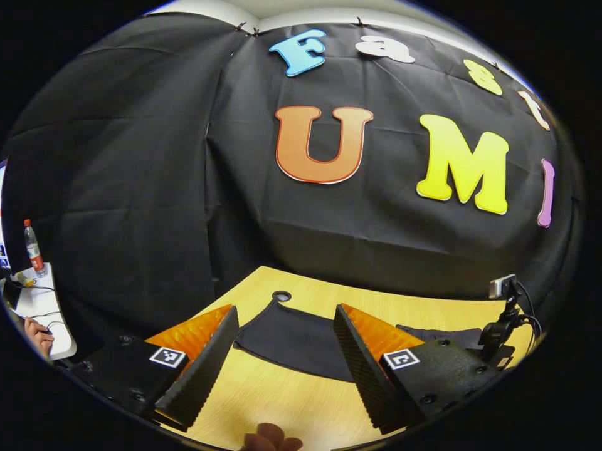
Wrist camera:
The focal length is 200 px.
depth at the point at (x=254, y=361): 26.0 centimetres
the point at (x=330, y=173) distance from viewpoint: 52.4 centimetres
depth reading for the point at (x=376, y=164): 48.1 centimetres
the point at (x=180, y=137) observed depth: 55.7 centimetres
lens-to-point at (x=179, y=134) distance: 55.0 centimetres
line length the point at (x=342, y=178) to the point at (x=179, y=134): 59.1 centimetres
